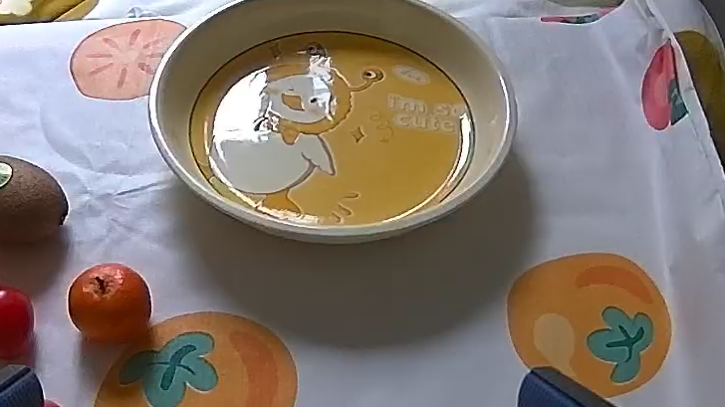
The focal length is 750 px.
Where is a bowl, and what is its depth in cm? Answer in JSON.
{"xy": [323, 113], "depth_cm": 42.4}
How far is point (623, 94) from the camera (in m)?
0.434
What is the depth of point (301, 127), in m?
0.418
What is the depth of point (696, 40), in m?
0.696
